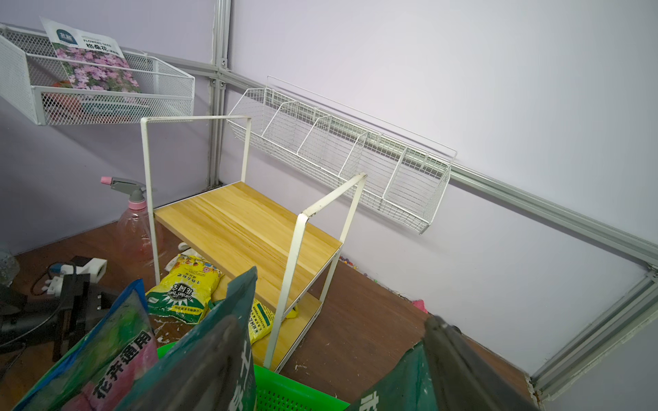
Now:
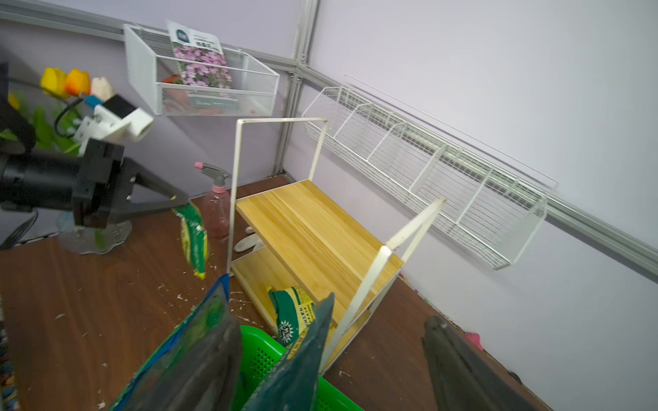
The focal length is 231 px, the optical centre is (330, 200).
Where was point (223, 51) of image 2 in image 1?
[124, 55]
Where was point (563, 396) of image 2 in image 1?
[492, 333]
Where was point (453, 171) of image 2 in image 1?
[378, 155]
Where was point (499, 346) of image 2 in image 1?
[439, 305]
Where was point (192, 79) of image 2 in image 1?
[85, 84]
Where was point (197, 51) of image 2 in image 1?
[89, 54]
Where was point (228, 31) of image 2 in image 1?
[128, 34]
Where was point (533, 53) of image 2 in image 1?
[421, 45]
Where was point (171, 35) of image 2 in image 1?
[50, 35]
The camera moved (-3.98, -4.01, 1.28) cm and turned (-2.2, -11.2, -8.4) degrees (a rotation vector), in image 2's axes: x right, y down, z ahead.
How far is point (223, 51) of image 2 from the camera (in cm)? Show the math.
In image 1: (124, 55)
Lens distortion: small, but non-square pixels can throw off triangulation
Depth by eye ≈ 55.4 cm
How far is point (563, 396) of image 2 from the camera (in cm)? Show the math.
In image 1: (492, 333)
Lens distortion: small, but non-square pixels can throw off triangulation
Depth by eye ≈ 53.4 cm
